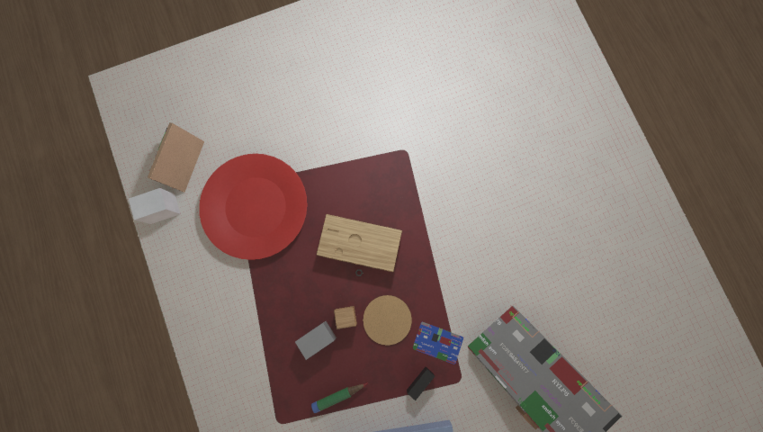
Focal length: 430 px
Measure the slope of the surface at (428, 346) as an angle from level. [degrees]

0°.

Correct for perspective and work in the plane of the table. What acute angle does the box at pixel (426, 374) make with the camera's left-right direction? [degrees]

49°.

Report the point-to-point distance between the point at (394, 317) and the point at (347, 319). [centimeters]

9.4 centimetres.

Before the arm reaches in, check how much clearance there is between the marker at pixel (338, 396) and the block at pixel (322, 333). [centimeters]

7.9 centimetres.

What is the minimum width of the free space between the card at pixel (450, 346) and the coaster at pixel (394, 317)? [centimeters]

1.6 centimetres.

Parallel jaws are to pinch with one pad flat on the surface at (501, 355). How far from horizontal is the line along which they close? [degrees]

71°.

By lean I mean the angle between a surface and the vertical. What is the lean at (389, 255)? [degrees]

90°.

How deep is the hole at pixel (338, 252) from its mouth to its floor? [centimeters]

0.5 centimetres.

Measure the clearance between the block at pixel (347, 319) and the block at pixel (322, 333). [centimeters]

1.4 centimetres.

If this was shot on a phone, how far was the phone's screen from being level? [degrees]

9°.

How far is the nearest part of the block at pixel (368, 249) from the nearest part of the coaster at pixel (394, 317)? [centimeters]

4.5 centimetres.

